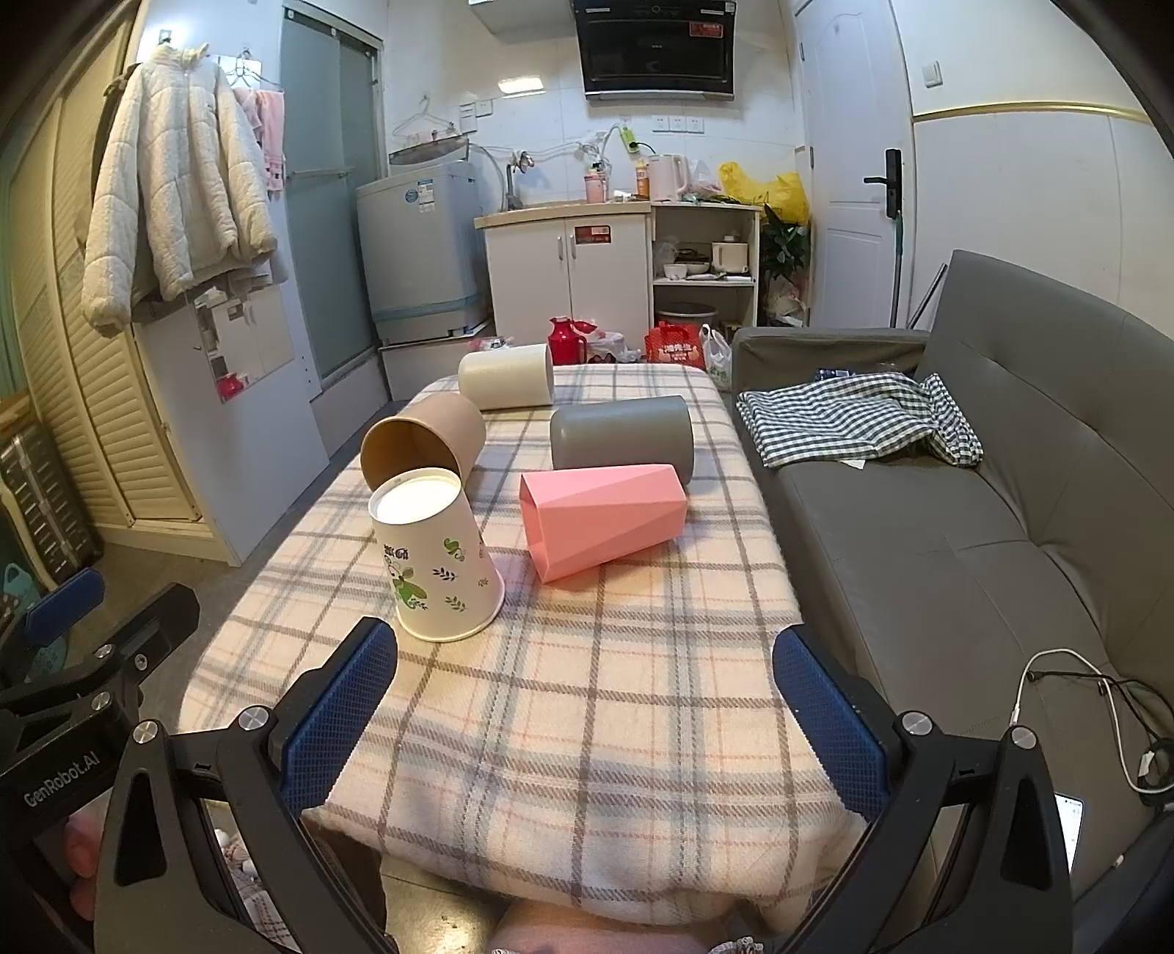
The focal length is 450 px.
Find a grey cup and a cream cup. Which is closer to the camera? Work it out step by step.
Grey cup: pixel (622, 442), depth ≈ 31.9 cm
Cream cup: pixel (507, 376), depth ≈ 47.7 cm
Comparison: 31.9 < 47.7
Closer to the camera: grey cup
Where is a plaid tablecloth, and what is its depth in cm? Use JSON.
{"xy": [610, 705], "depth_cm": 20.5}
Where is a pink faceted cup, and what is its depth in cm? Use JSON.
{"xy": [602, 523], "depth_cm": 25.9}
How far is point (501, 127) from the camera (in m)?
1.70
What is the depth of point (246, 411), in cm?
110.1
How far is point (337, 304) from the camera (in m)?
1.60
